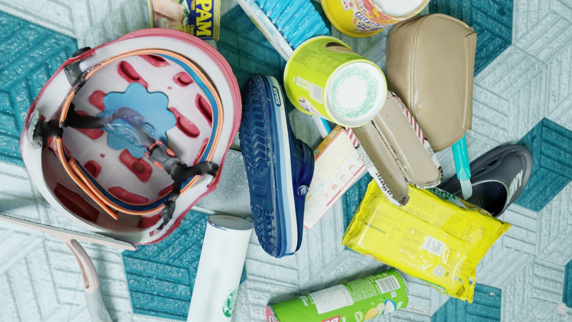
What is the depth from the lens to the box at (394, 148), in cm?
58.5
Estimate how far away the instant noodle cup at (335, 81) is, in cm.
52.4
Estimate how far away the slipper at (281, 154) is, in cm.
56.1
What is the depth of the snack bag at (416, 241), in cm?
66.5
